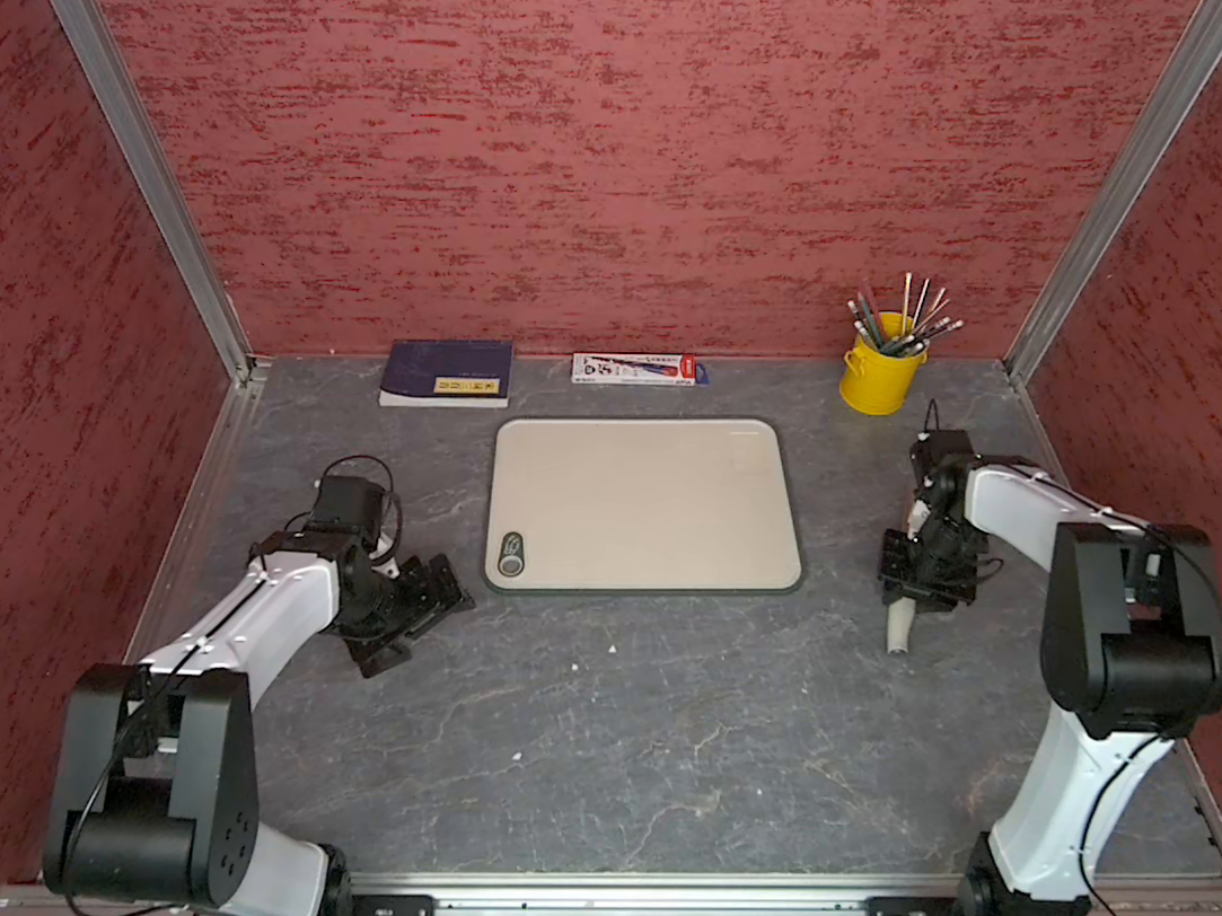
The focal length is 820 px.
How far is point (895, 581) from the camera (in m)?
0.89
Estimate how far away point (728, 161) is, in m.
1.01
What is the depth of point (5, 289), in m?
0.77
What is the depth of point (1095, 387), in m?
1.11
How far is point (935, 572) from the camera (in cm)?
86.2
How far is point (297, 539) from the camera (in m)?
0.67
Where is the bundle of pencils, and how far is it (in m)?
(924, 314), 1.106 m
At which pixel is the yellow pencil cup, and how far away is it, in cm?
(877, 380), 114.1 cm
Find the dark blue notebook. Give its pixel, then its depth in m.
(416, 372), 1.209 m
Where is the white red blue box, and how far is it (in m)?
(609, 368), 1.202 m
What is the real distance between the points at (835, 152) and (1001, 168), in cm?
21.4
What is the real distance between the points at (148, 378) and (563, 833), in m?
0.73
